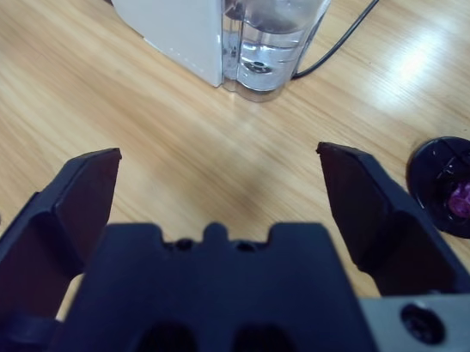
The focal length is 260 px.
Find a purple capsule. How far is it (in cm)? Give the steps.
Position in the image: (466, 196)
Edge pixels: (464, 183), (464, 218)
Size in the image = 218 - 183 = 35 px
Physical size ≈ 3.4 cm
Distance from the camera = focal length · physical size / size in the image = 260 · 3.4 / 35 = 25.3 cm
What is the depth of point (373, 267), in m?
0.084
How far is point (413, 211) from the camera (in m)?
0.071
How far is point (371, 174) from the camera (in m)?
0.084
